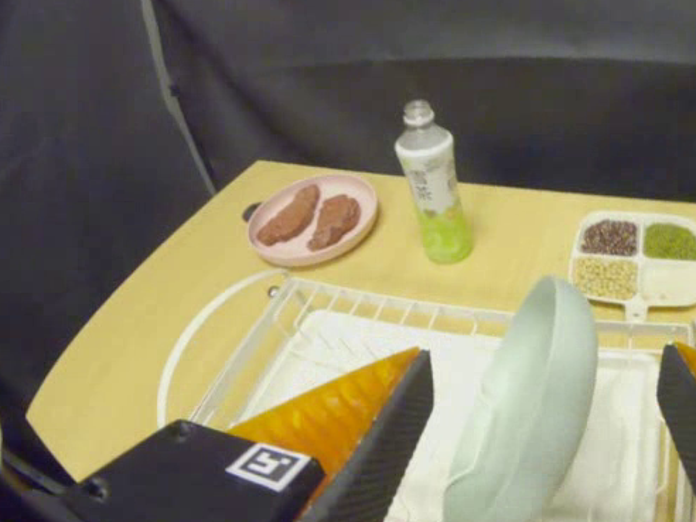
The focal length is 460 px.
1. For my depth test, please say which of the bottle at pixel (433, 183) and the pink dish at pixel (313, 219) is the farther object.
the pink dish
2. If I'm looking through this camera, how far away is pixel (495, 282)?
49.8 cm
3. What's the camera depth reading for the small divided tray at pixel (641, 258)?
43.4 cm
4. What distance separates pixel (224, 362) from the camera?
52.4 cm
5. From the camera's point of view, is pixel (662, 468) more than 10 cm away? Yes or no?
yes
6. In the actual world, the pink dish at pixel (313, 219) is how far from the small divided tray at pixel (641, 258)?
45.3 cm
7. Calculate the distance from pixel (224, 362) to the bottle at pixel (433, 183).
34.7 cm
